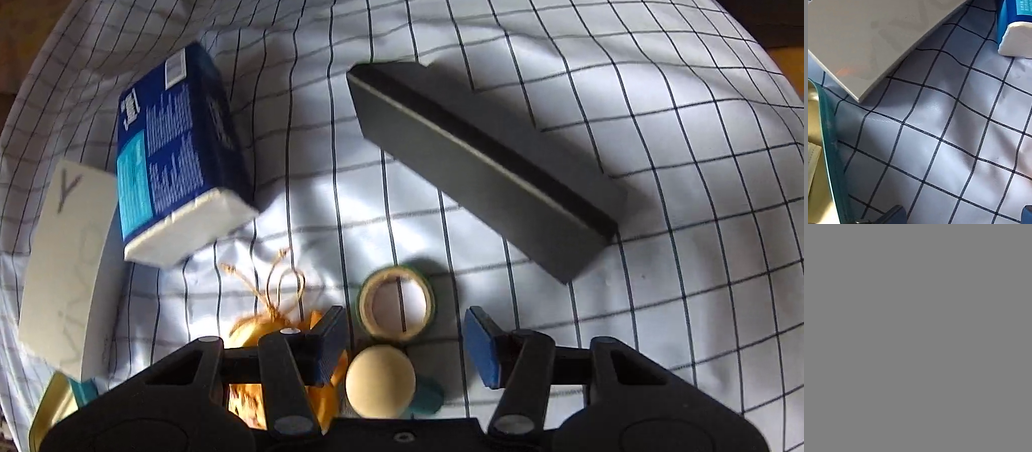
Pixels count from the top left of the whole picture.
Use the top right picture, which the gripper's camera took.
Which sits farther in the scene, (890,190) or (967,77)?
(967,77)

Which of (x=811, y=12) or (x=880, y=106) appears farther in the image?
(x=880, y=106)

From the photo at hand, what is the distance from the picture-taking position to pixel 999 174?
0.196 meters

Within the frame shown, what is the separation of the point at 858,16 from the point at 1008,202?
19.9 centimetres

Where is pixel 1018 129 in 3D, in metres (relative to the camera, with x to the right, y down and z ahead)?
(0.089, 0.015, 0.211)

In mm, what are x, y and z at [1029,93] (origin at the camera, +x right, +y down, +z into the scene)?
(104, -21, 221)

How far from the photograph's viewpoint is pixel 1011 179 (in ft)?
0.635

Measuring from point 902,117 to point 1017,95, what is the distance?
10.9 cm

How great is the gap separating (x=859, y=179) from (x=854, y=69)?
9.4 centimetres

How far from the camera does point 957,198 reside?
0.198 m

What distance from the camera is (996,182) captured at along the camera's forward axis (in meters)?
0.195

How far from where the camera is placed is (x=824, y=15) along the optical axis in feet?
0.579

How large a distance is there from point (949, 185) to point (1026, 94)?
11.3 centimetres

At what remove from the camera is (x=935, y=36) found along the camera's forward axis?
0.239m

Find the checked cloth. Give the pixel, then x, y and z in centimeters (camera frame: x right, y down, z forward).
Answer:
(947, 136), at (2.2, 2.0, 20.1)

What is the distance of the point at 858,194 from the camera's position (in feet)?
0.655

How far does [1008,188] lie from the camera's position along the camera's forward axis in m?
0.193

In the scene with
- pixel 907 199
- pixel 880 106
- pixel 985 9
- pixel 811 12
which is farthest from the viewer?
pixel 985 9
